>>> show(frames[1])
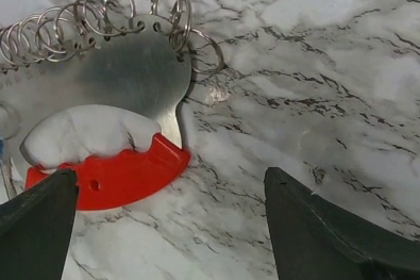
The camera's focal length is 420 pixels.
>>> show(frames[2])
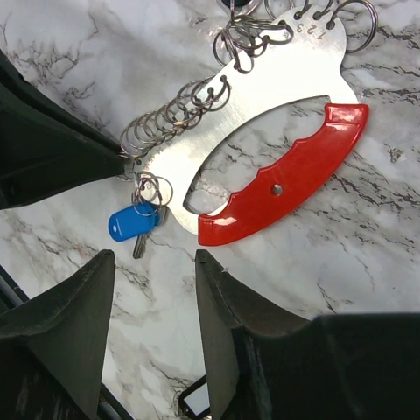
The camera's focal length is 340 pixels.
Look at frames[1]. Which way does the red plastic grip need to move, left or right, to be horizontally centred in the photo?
right
